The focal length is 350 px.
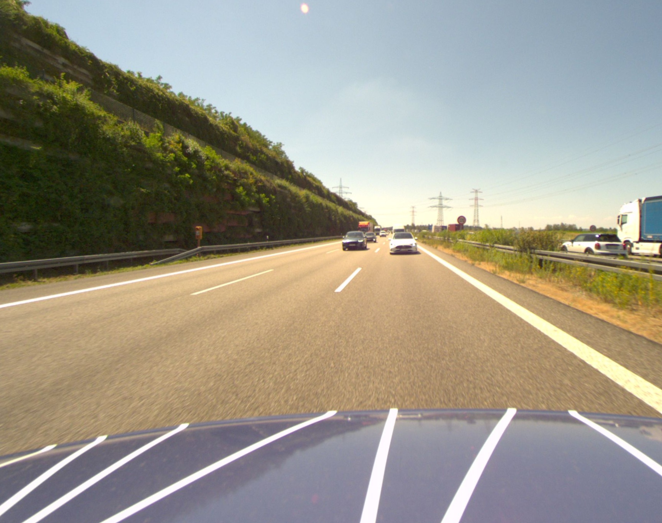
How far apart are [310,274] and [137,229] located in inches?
577

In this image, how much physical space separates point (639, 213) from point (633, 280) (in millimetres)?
21870

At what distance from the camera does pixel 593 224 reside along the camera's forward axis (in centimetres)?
3597

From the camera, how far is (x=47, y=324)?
26.7 ft

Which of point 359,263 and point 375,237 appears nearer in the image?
point 359,263

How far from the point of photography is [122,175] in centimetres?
2291

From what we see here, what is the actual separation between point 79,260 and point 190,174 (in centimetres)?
1466

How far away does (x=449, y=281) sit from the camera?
10.6 m

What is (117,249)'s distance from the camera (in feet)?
72.0

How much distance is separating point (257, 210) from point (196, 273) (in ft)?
91.0

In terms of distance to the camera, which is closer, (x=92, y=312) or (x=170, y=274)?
(x=92, y=312)

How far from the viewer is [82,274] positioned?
59.9 feet

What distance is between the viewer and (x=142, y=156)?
2512 cm

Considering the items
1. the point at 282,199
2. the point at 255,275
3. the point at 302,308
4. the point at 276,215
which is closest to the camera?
the point at 302,308

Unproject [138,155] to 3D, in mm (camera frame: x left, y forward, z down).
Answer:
(11768, 24377, -6835)

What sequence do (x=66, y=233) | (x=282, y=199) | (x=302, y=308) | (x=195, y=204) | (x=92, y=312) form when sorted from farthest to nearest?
1. (x=282, y=199)
2. (x=195, y=204)
3. (x=66, y=233)
4. (x=92, y=312)
5. (x=302, y=308)

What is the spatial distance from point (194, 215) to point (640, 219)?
107 ft

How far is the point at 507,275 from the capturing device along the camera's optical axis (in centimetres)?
1139

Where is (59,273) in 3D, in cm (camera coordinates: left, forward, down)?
(1183, 1838, 44)

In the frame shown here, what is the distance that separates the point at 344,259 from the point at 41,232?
1396 cm

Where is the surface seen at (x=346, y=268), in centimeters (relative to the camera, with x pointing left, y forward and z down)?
(-89, 1592, 30)

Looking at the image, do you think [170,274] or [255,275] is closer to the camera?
[255,275]

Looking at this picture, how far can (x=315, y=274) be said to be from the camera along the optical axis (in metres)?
14.2
